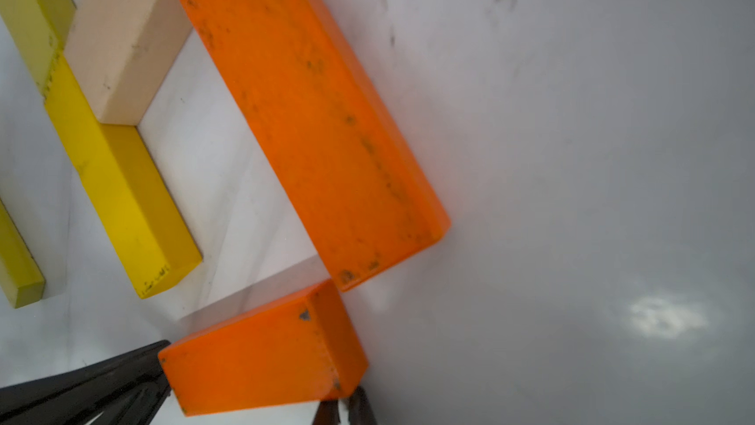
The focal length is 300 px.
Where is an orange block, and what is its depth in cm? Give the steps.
Position in the image: (285, 354)
Endpoints: (244, 313), (281, 404)
Size in the image = sqrt((281 - 244)**2 + (404 - 313)**2) = 98 px
Physical size ~ 2.9 cm
Depth = focal length * physical size / size in the image = 300 * 2.9 / 98 = 8.9 cm
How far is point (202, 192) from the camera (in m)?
0.109
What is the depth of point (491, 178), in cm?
6.5
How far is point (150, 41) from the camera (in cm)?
9.2
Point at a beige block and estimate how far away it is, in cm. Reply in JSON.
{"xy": [129, 32], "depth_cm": 9.0}
